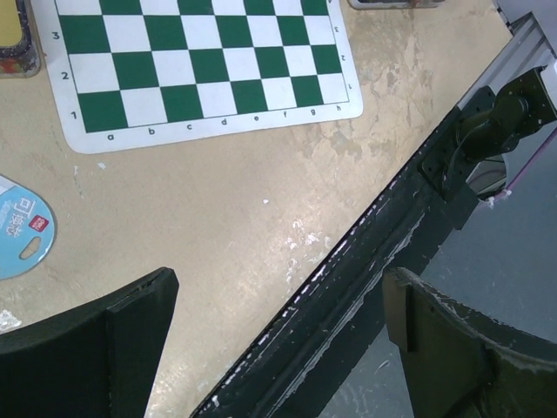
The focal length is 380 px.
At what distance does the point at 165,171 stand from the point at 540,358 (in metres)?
0.363

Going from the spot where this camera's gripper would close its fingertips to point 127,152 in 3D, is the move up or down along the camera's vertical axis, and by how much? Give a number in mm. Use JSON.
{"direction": "up", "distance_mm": 80}

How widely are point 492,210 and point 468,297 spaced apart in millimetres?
138

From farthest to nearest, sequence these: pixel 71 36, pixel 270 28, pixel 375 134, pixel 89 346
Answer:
pixel 375 134 > pixel 270 28 > pixel 71 36 > pixel 89 346

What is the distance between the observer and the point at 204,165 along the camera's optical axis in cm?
39.6

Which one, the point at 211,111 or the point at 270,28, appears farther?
the point at 270,28

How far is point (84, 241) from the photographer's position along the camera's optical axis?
35.1 centimetres

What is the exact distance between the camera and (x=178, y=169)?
15.21 inches

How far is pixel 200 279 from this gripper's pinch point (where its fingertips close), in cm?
25.5

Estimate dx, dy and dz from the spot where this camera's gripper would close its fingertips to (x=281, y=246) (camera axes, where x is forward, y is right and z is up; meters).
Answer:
(0.273, 0.001, -0.015)

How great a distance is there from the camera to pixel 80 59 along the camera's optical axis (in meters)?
0.361

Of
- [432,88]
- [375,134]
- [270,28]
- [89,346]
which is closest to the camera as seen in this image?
[89,346]

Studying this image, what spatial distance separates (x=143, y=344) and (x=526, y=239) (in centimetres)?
62.3

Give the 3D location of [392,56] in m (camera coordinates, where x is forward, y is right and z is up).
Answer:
(0.503, 0.156, 0.209)

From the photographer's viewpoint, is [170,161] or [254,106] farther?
[254,106]

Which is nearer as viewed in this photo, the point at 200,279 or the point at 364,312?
the point at 200,279

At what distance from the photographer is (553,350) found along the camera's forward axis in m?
0.067

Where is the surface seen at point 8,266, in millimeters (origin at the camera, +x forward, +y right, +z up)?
(327, -226, -49)

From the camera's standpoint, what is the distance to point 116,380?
101mm

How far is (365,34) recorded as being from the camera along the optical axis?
489 millimetres

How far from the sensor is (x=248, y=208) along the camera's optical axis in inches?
16.15

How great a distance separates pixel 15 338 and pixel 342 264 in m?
0.389

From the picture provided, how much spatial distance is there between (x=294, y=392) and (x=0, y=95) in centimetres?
39.8

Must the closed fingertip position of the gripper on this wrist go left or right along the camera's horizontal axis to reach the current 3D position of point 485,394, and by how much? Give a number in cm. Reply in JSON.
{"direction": "right", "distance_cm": 3.8}

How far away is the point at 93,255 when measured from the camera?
0.352 m

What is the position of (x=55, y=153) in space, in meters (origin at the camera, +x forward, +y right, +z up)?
(0.348, -0.199, 0.049)
